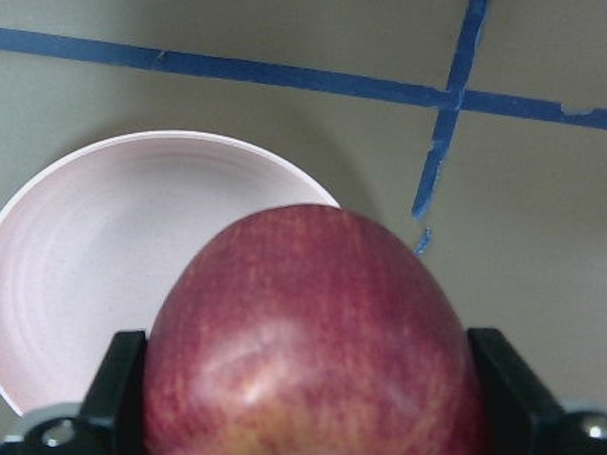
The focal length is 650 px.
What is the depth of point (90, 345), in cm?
34.7
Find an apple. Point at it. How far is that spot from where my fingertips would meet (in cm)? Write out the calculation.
Where the fingertips would meet: at (305, 358), depth: about 15.9 cm
Apple: at (313, 404), depth: about 11.3 cm
Ahead = object depth - fingertip depth = 11.3 - 15.9 = -4.6 cm
Right of the fingertips: about -0.2 cm
Down from the fingertips: about -0.3 cm
Distance = sqrt(ahead^2 + right^2 + down^2) = sqrt((-4.6)^2 + (-0.2)^2 + (-0.3)^2) = 4.6 cm
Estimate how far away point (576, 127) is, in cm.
32.0
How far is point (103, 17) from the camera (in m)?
0.291
